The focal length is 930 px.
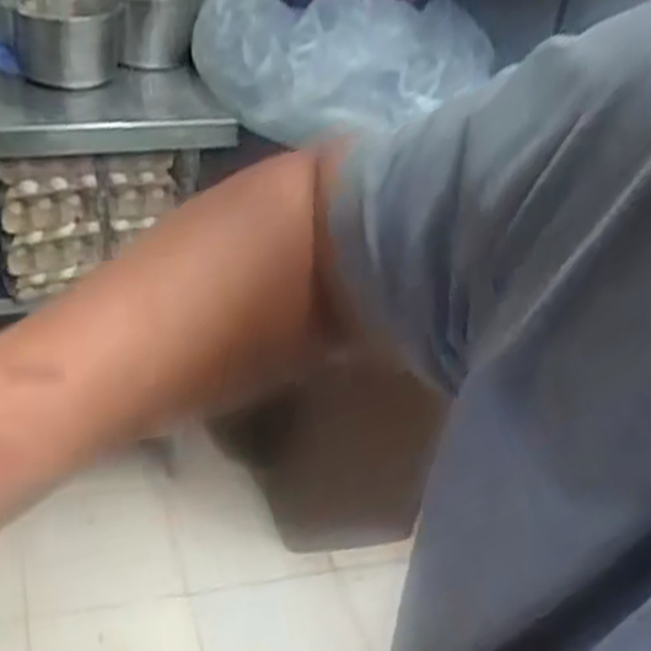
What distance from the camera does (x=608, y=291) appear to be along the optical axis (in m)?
0.240

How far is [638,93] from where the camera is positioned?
0.800ft

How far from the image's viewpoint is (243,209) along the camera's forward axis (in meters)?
0.366

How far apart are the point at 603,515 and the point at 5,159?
1.376 meters

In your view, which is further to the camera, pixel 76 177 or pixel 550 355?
pixel 76 177

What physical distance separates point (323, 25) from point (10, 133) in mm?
501

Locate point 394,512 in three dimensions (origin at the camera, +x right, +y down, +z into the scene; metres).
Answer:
(0.085, 0.229, 1.129)

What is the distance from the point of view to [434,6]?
152.5 cm

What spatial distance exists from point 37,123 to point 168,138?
0.675 ft

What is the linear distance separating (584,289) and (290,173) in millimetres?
161

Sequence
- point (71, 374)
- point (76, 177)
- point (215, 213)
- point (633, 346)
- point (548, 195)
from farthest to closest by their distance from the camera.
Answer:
point (76, 177), point (215, 213), point (71, 374), point (548, 195), point (633, 346)

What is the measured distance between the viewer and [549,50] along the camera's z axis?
0.292 metres

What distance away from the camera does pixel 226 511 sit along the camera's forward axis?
1.738m

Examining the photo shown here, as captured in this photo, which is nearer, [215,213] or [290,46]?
[215,213]

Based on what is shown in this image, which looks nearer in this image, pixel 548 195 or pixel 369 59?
pixel 548 195

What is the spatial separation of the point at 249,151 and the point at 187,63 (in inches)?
7.08

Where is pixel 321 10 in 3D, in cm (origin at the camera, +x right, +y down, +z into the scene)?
(-0.7, -45.0, 136.4)

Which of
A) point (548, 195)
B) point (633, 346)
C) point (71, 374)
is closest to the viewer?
point (633, 346)

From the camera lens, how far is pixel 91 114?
161.9 centimetres

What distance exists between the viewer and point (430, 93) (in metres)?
1.448

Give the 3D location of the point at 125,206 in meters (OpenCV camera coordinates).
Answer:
(-0.341, -0.202, 1.587)

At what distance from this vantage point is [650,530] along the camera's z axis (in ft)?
0.713

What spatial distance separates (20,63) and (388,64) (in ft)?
1.950
